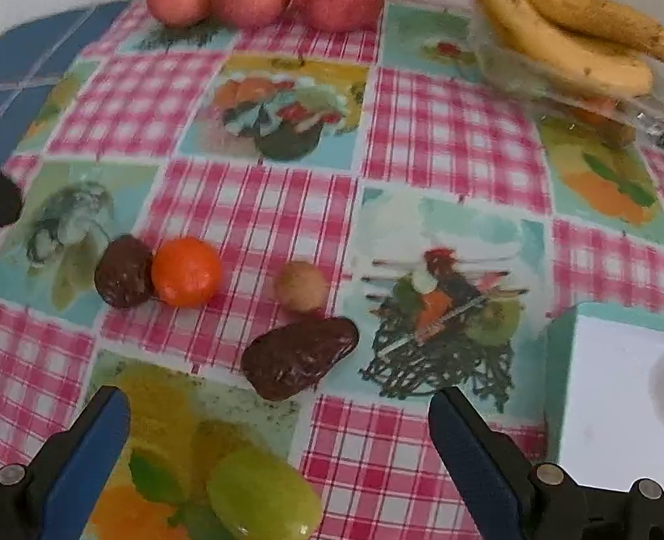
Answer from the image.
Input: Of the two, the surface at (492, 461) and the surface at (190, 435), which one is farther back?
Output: The surface at (190, 435)
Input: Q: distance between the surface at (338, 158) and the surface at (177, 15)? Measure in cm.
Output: 23.2 centimetres
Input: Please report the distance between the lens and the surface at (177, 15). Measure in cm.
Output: 30.2 centimetres
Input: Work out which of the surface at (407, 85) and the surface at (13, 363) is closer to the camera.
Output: The surface at (13, 363)
